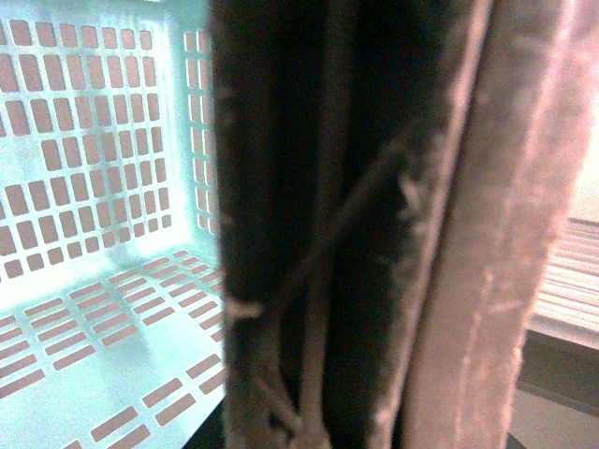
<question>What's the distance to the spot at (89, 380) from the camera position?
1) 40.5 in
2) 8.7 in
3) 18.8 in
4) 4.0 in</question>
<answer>2</answer>
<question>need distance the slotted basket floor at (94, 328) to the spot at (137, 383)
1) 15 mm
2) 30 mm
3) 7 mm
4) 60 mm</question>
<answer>4</answer>
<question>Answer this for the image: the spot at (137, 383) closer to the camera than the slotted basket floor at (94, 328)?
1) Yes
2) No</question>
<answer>1</answer>
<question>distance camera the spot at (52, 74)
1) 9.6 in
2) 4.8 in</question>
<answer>1</answer>
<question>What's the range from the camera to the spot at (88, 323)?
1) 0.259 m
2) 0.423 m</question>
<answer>1</answer>
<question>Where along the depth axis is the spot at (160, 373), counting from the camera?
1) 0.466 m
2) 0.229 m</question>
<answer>2</answer>
